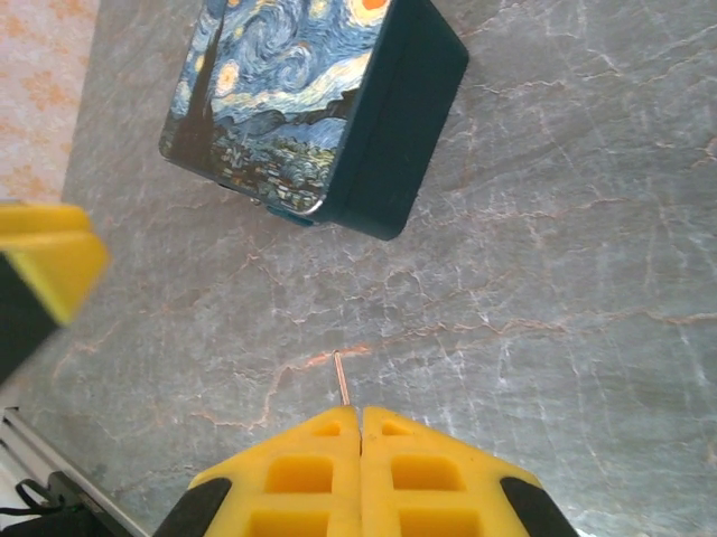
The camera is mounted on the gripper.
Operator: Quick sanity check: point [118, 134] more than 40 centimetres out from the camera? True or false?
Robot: true
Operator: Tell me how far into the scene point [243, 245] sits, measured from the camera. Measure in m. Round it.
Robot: 0.35 metres
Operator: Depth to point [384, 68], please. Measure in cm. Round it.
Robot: 20 centimetres
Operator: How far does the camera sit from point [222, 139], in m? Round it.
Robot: 0.26 metres
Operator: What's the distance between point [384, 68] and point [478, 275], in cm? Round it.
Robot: 11 centimetres
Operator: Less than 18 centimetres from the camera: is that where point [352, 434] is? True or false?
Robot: true
